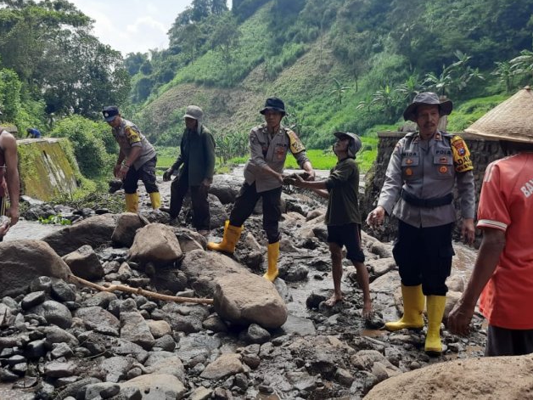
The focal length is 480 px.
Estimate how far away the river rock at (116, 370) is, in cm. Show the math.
Edge pixels: (99, 366), (132, 366)
True size ≈ 24.7 cm
Apparent size = 132 − 99 = 33 px
Distance = focal length × true size ÷ apparent size = 480 × 24.7 ÷ 33 = 359.3 cm
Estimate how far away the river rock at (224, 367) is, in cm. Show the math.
Edge pixels: (200, 375), (242, 361)
True size ≈ 34.3 cm
Apparent size = √((242 − 200)² + (375 − 361)²) = 44 px
Distance = focal length × true size ÷ apparent size = 480 × 34.3 ÷ 44 = 374.2 cm
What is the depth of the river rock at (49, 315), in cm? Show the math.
Edge pixels: (36, 305), (69, 327)
True size ≈ 34.8 cm
Apparent size = √((69 − 36)² + (327 − 305)²) = 40 px
Distance = focal length × true size ÷ apparent size = 480 × 34.8 ÷ 40 = 417.6 cm
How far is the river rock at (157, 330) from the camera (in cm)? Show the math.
Edge pixels: (149, 329), (171, 329)
True size ≈ 20.1 cm
Apparent size = 171 − 149 = 22 px
Distance = focal length × true size ÷ apparent size = 480 × 20.1 ÷ 22 = 438.5 cm
